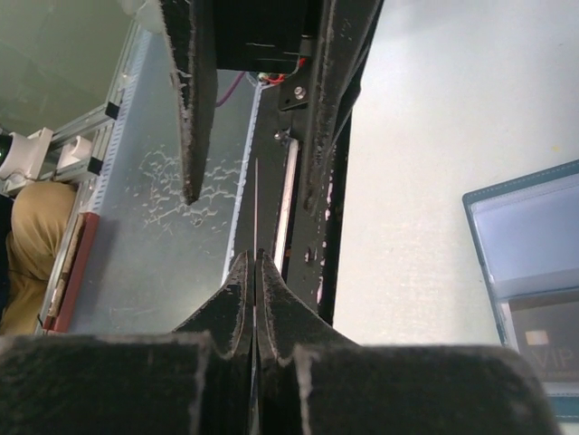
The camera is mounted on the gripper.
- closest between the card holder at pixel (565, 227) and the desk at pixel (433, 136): card holder
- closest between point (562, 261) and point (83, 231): point (562, 261)
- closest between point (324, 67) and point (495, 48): point (324, 67)
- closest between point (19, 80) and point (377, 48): point (377, 48)
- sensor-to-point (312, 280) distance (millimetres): 369
